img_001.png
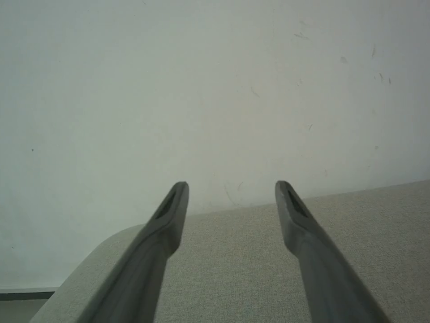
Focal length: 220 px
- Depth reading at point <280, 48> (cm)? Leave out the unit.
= 40.3
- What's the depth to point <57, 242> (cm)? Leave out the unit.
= 68.7
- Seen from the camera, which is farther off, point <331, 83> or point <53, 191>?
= point <53, 191>
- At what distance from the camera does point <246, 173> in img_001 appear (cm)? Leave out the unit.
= 51.0
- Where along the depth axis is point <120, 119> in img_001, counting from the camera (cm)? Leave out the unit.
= 50.7
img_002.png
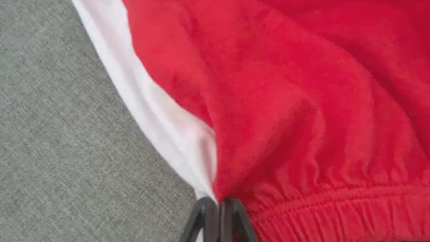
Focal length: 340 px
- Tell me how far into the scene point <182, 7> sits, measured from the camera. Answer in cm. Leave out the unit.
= 14.0
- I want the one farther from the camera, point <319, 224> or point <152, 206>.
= point <152, 206>
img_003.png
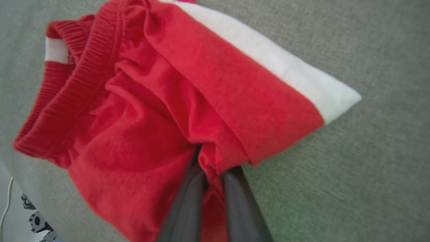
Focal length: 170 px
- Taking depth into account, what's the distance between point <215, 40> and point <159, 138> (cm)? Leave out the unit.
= 6.3
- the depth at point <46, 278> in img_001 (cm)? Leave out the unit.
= 75.7
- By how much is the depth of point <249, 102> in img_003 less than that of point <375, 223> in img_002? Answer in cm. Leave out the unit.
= 2.5
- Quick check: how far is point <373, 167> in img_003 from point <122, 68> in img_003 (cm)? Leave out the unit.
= 16.5
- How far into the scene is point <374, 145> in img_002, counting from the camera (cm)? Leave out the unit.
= 11.5
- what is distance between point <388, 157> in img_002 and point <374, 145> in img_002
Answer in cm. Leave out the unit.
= 0.6
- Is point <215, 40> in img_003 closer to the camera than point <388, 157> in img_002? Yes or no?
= yes
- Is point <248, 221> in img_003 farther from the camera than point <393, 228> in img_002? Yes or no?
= no
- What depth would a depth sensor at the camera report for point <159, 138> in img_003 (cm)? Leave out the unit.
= 9.6
